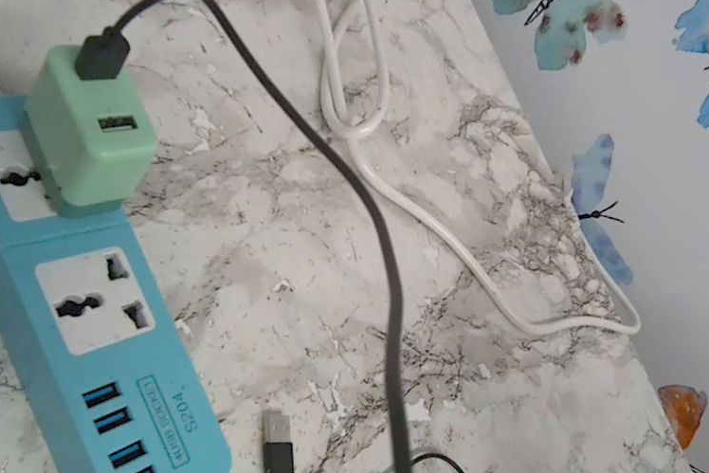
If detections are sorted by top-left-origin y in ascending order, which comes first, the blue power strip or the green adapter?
The green adapter
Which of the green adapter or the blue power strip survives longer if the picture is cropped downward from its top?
The blue power strip
